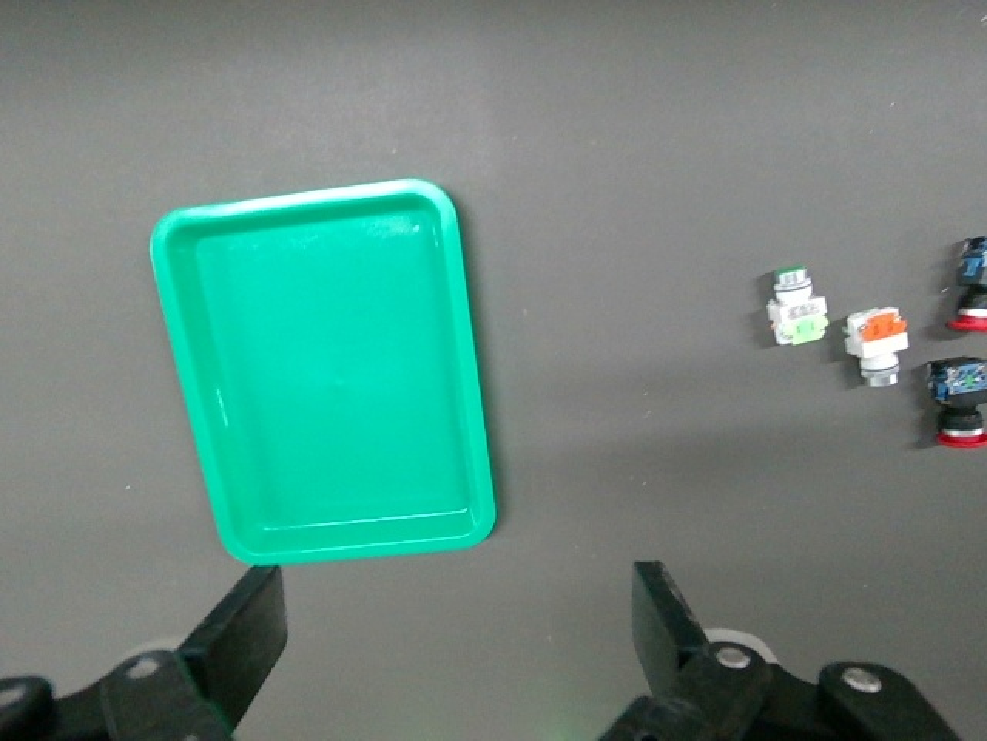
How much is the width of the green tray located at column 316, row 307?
The true width of the green tray located at column 316, row 307 is 26.8 centimetres.
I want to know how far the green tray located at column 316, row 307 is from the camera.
The distance between the lens and the green tray located at column 316, row 307 is 54.2 centimetres.
